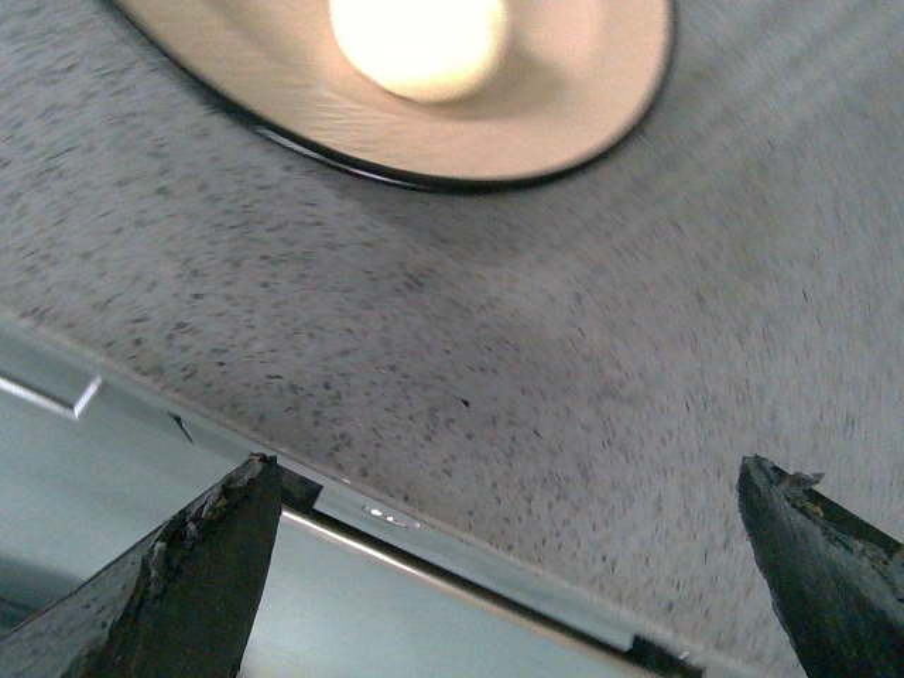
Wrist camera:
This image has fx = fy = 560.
TCP to the black-rimmed beige plate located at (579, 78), side/vertical/depth components, in inches? No need to be exact.
Answer: 2 in right / 2 in up / 6 in forward
